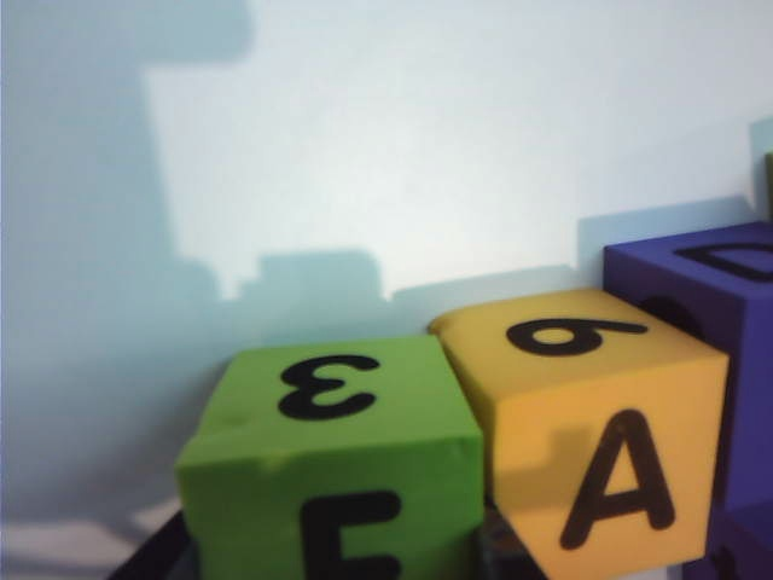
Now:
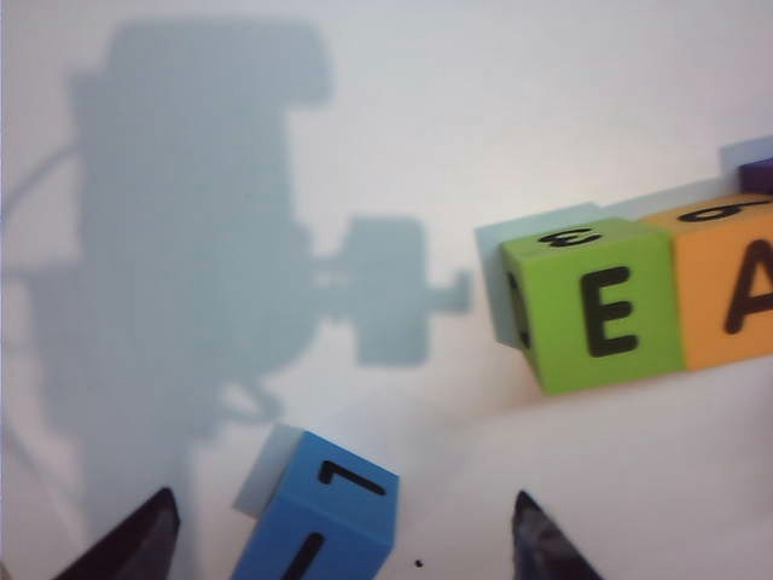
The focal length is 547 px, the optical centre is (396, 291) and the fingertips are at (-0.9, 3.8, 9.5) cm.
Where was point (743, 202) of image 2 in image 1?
[604, 317]
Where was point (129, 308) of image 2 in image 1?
out of view
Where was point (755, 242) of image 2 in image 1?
[622, 413]
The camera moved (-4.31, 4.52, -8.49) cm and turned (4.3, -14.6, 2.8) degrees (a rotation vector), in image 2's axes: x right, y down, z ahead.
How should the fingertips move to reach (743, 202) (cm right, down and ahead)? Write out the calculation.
In image 1: (604, 317)
Lens distortion: small
Corrected for the turn = (604, 317) rotated by (-4.3, 14.6, -2.8) degrees = (789, 350)
Disparity in y = 350 - 202 = 148 px
Pixels from centre = 350 - 291 = 59 px
Depth = (focal length * move down - pixels from centre * move ahead) / disparity = (547 * 4.52 - 59 * (-8.49)) / 148 = (2472.44 - (-500.91)) / 148 = 2973.35 / 148 = 20.1 cm
Right of the camera ≈ 12.6 cm
Down from the camera ≈ -3.3 cm
From the fingertips = (right, down, depth) - fingertips = (12.6, -3.3, 20.1) - (-0.9, 3.8, 9.5) = (13.5, -7.1, 10.6) cm
If I closed now, would that point be between the fingertips? no
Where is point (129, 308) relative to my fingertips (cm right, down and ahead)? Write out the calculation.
In image 1: out of view, so can't triangulate
Depth by eye ≈ 24.5 cm
Right of the camera = (x - centre x) * depth / focal length = (129 - 396) * 24.5 / 547 = -12.0 cm
Down from the camera = (y - centre y) * depth / focal length = (308 - 291) * 24.5 / 547 = 0.8 cm
From the fingertips = (right, down, depth) - fingertips = (-12.0, 0.8, 24.5) - (-0.9, 3.8, 9.5) = (-11.1, -3.0, 15.0) cm
If I closed now, would that point be between the fingertips? no
